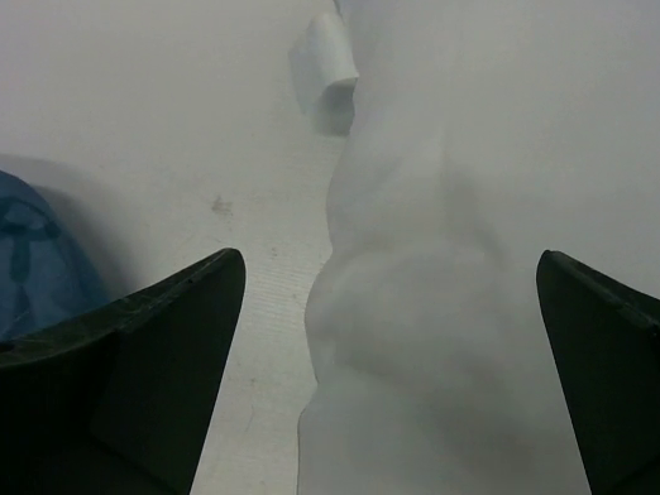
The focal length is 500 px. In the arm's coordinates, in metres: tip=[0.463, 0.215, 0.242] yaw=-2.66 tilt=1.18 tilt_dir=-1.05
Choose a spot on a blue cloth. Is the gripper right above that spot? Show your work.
Blue cloth: pixel (46, 283)
Spot straight below the gripper: (416, 310)
Error right in the image ~ -0.228 m
Error up in the image ~ 0.012 m
Image right, in the arm's axes = (cos(yaw), sin(yaw)) = (cos(-2.66), sin(-2.66)) = (-0.886, -0.463)
Image up, in the arm's axes = (-sin(yaw), cos(yaw)) = (0.463, -0.886)
Move = error right * image right + error up * image up = -0.228 * (-0.886, -0.463) + 0.012 * (0.463, -0.886) = (0.208, 0.095) m
New position = tip + move = (0.463, 0.215) + (0.208, 0.095) = (0.671, 0.310) m
Distance to move = sqrt(0.208**2 + 0.095**2) = 0.229 m
Lined up (within 0.02 m)? 0.229 >= 0.02, so no
